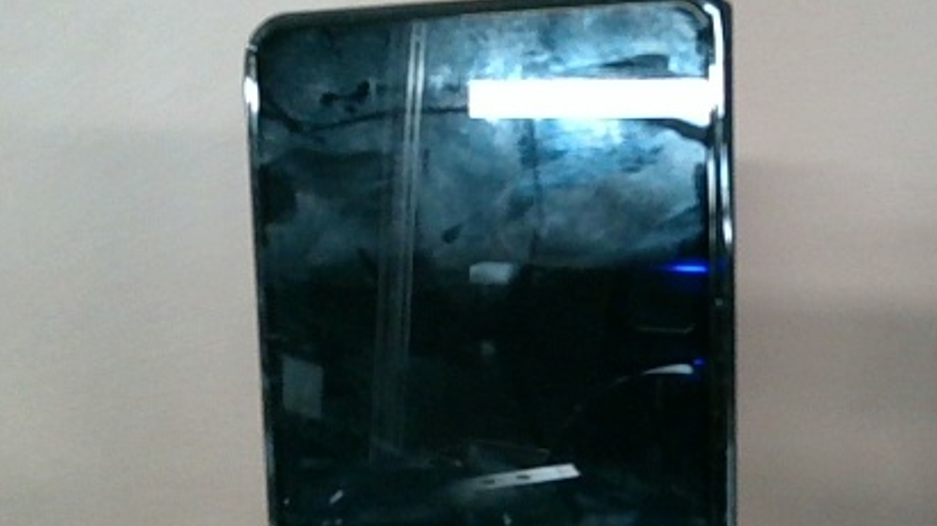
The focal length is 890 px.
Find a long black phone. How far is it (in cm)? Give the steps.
Position in the image: (493, 176)
Edge pixels: (266, 414), (731, 406)
Size in pixels = sqrt((731 - 266)^2 + (414 - 406)^2) = 465 px
Real size: about 7.1 cm
Distance = focal length * real size / size in pixels = 890 * 7.1 / 465 = 13.6 cm
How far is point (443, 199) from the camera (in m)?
0.129
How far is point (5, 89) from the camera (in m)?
0.227
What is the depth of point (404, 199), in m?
0.130
